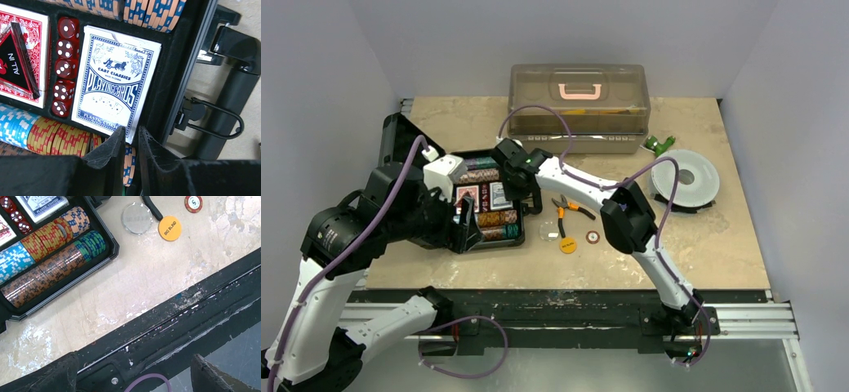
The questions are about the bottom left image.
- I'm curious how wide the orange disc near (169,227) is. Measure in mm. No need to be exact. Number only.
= 49
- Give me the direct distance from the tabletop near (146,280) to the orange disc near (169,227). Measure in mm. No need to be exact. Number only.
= 114
